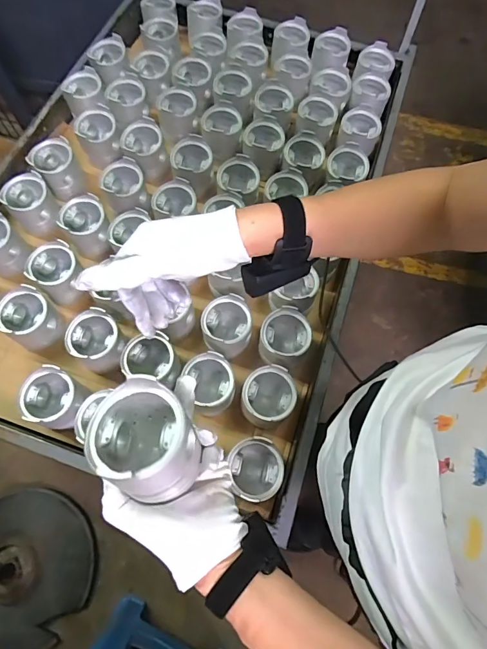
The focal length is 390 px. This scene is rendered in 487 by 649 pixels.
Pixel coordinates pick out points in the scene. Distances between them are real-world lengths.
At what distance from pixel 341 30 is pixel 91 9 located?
0.827 m

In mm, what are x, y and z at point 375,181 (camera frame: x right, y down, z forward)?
(122, -133, 365)

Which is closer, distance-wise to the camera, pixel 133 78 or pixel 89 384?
pixel 89 384

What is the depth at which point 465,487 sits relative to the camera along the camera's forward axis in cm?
22.5

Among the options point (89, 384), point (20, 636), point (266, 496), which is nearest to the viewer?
point (266, 496)

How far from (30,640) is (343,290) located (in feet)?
3.917

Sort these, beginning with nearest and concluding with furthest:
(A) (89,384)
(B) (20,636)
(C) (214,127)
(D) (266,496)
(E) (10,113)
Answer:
(D) (266,496) < (A) (89,384) < (C) (214,127) < (B) (20,636) < (E) (10,113)

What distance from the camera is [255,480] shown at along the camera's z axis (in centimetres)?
60.7

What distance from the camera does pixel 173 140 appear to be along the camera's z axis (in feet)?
2.875

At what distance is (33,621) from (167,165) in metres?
1.204

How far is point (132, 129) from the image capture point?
0.794m

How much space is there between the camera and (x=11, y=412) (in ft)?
2.175

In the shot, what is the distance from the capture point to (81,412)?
59.8 cm

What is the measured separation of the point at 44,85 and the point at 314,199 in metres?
1.611

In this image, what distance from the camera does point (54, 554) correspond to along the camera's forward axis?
3.614 ft

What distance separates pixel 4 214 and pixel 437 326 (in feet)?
4.409

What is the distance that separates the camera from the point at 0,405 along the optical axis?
66.8 centimetres

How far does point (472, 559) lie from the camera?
0.211 meters

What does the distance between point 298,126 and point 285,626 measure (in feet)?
2.931

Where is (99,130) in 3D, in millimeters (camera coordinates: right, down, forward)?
(-302, -408, 824)

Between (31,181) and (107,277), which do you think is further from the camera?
(31,181)

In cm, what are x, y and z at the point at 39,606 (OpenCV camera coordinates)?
(-54.6, 75.5, 105.2)

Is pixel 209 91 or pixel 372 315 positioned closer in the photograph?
pixel 209 91
